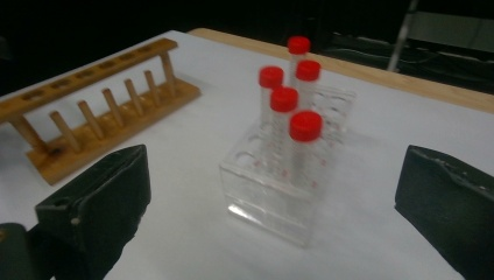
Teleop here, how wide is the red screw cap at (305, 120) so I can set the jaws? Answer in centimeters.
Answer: 1.9
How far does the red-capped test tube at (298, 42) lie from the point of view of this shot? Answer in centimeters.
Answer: 24.9
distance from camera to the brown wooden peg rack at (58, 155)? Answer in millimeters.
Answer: 311
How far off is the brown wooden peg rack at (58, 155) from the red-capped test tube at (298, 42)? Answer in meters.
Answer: 0.312
